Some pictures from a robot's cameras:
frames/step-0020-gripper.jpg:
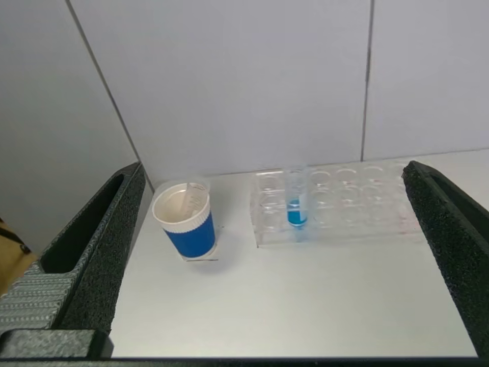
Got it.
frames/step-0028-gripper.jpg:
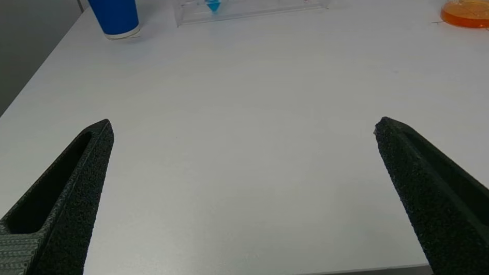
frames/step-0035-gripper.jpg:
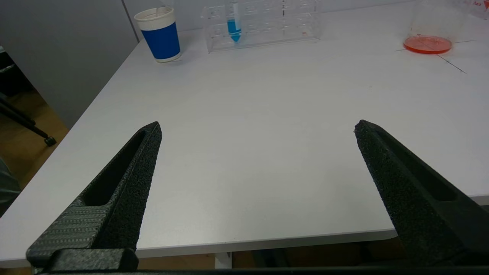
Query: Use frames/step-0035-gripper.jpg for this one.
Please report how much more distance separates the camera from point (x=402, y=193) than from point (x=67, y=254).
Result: 23 millimetres.
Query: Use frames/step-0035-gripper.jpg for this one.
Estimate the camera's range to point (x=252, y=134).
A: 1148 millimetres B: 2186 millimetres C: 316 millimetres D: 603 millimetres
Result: C: 316 millimetres
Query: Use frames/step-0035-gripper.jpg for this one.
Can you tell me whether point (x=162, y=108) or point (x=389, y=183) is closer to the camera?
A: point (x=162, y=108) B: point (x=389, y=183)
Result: B: point (x=389, y=183)
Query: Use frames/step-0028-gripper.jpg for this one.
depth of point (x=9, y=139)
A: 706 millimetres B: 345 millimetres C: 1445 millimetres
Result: B: 345 millimetres
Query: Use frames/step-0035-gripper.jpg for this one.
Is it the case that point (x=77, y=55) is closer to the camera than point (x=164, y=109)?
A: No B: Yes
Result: A: No
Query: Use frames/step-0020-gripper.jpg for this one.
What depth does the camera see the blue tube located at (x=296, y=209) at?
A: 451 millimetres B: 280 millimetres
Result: A: 451 millimetres
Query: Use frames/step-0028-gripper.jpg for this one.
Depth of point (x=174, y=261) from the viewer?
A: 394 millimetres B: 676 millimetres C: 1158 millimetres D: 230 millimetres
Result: D: 230 millimetres
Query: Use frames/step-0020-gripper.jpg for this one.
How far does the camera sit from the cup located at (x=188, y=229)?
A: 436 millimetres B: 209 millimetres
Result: A: 436 millimetres
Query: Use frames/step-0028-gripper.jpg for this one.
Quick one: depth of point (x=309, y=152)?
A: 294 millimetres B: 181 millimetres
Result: A: 294 millimetres
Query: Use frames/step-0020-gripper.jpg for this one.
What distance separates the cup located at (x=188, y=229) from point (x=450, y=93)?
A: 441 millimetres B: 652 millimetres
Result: A: 441 millimetres
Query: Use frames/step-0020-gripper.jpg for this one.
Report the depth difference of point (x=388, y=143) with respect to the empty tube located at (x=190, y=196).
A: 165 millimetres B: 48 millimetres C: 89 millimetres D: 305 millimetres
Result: C: 89 millimetres
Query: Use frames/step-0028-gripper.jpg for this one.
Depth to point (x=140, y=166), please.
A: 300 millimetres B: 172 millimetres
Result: A: 300 millimetres
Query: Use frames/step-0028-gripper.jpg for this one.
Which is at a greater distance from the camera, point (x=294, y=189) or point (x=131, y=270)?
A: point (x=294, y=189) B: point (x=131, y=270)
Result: A: point (x=294, y=189)
